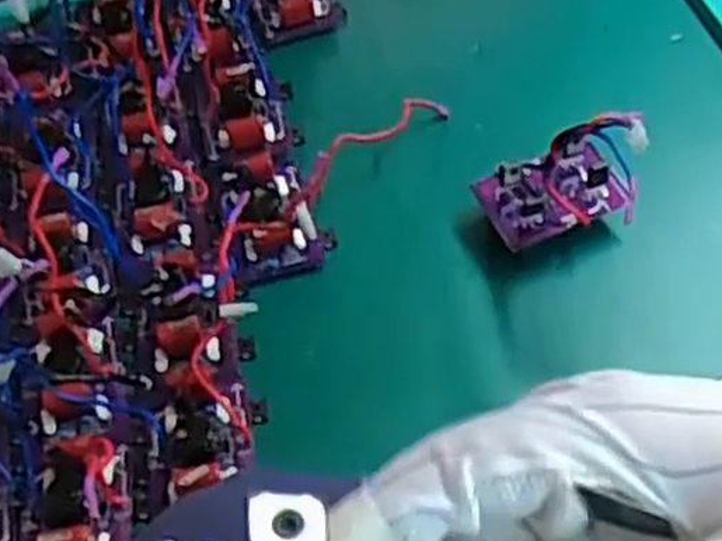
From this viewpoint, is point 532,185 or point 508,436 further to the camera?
point 532,185

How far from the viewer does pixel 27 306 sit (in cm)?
69.6

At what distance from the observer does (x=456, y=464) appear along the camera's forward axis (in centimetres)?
20.1

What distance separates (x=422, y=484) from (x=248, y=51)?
65.8 cm

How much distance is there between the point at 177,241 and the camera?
738 millimetres

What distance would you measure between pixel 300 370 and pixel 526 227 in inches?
7.11

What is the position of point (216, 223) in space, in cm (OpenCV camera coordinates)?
(-10.5, -3.4, 75.8)

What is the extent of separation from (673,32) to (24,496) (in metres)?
0.604

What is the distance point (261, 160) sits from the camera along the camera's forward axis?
752 mm

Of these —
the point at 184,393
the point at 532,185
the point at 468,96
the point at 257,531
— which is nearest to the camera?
the point at 257,531

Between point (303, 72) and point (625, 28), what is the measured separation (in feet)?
0.878

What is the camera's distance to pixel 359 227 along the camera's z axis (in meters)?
0.738

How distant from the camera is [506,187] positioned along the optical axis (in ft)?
2.370

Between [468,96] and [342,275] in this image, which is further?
[468,96]

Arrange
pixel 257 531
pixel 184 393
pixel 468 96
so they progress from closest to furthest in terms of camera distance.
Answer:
pixel 257 531, pixel 184 393, pixel 468 96

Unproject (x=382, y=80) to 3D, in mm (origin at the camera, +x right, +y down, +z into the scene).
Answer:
(17, -152, 832)

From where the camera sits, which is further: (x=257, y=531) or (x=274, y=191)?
(x=274, y=191)

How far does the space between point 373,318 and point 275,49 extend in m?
0.281

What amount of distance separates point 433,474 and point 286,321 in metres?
0.498

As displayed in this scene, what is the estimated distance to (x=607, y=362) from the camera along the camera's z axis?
70.0 cm

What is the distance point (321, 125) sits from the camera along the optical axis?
2.688 feet

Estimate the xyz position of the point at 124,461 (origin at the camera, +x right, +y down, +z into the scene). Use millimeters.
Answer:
(-145, 117, 636)

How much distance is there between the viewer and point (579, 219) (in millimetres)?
702
